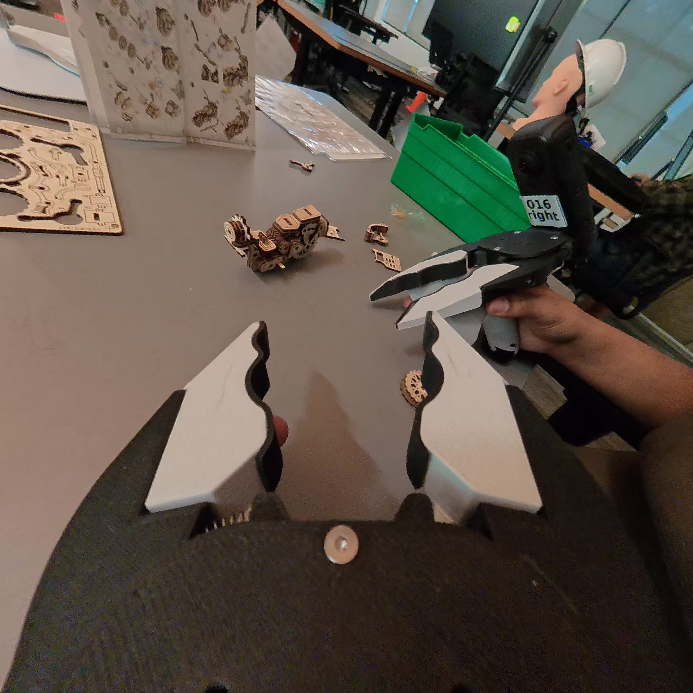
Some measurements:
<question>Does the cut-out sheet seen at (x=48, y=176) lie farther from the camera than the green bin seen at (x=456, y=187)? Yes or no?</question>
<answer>No.</answer>
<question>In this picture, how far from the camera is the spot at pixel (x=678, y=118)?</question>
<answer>414.1 centimetres.</answer>
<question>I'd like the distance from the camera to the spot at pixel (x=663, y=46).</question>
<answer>403.5 centimetres.</answer>
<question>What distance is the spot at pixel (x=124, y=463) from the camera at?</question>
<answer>6.7 centimetres.</answer>
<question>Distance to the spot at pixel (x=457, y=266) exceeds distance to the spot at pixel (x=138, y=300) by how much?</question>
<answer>7.4 centimetres.</answer>
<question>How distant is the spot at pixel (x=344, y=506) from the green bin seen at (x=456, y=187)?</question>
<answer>48.7 centimetres.</answer>
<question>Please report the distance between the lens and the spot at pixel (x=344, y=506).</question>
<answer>16.9 centimetres.</answer>
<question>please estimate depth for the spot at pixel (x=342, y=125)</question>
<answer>62.2 centimetres.</answer>
